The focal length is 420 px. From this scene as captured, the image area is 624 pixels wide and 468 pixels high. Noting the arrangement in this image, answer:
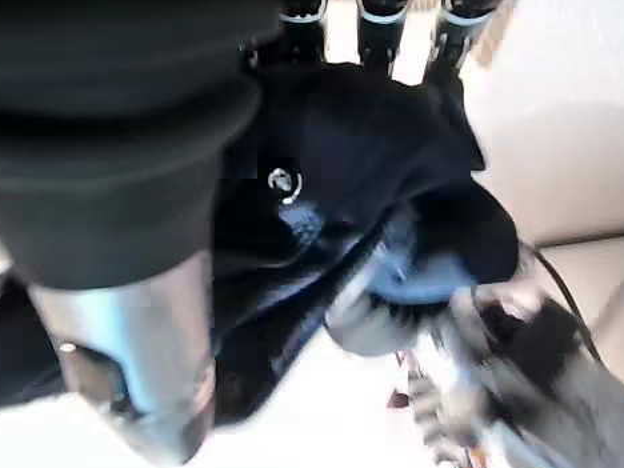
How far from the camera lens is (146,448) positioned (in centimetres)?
9.6

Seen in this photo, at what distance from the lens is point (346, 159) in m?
0.113

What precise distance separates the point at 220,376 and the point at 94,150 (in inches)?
3.34

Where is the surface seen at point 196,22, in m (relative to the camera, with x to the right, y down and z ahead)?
(-0.014, -0.026, 0.051)

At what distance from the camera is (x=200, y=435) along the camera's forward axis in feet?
0.329

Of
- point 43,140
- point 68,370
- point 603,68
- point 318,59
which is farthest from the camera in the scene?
point 603,68

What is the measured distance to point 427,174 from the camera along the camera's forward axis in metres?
0.123

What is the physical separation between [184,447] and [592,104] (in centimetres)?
67.3

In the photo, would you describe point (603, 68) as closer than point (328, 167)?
No

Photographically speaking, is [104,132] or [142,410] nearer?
[104,132]

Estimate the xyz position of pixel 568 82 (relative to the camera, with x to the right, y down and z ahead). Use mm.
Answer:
(339, -201, 543)

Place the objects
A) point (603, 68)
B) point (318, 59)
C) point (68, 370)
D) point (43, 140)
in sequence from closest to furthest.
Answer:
1. point (43, 140)
2. point (68, 370)
3. point (318, 59)
4. point (603, 68)

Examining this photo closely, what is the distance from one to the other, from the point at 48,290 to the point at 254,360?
0.212 ft

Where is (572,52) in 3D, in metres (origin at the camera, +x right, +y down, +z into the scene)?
(0.326, -0.227, 0.513)

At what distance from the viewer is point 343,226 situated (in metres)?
0.118

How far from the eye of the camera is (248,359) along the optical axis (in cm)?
12.3

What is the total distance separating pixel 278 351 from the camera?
0.124 metres

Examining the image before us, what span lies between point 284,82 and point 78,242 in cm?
6.7

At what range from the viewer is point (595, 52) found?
51.4cm

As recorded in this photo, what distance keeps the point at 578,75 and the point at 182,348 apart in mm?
629

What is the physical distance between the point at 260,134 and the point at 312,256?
0.037 meters

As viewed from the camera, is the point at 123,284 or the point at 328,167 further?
the point at 328,167

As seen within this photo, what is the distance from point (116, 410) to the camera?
0.086 meters
